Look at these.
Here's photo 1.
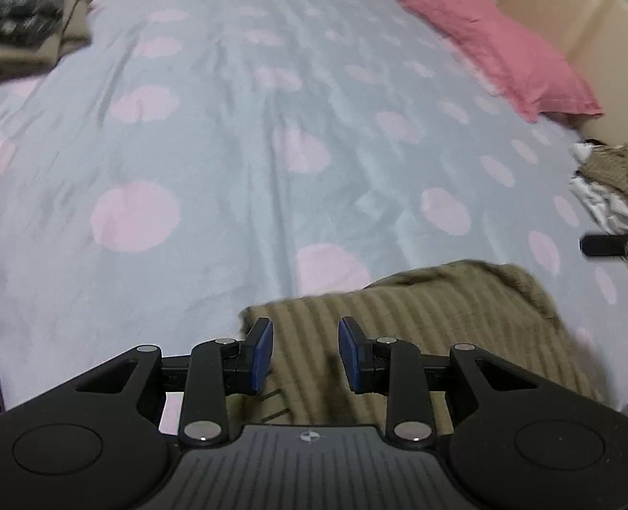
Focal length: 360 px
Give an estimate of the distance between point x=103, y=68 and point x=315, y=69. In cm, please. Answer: Approx. 28.1 cm
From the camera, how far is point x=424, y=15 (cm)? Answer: Approx. 87.2 cm
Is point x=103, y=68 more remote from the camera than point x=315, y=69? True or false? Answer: False
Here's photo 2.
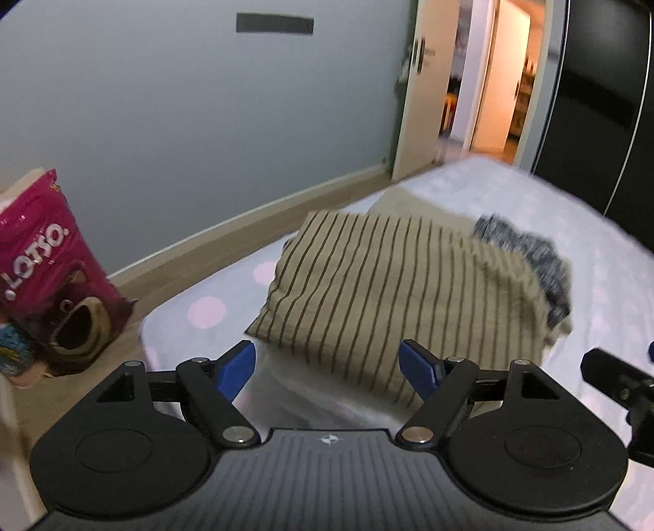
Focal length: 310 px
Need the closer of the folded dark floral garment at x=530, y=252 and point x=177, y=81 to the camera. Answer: The folded dark floral garment at x=530, y=252
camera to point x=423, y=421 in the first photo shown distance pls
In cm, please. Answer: Approx. 6.3 cm
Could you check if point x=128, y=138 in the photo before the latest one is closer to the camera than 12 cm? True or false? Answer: False
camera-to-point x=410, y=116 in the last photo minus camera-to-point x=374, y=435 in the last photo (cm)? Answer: Approx. 183.3 cm
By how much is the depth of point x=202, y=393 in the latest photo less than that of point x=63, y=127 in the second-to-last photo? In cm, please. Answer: 17.7 cm
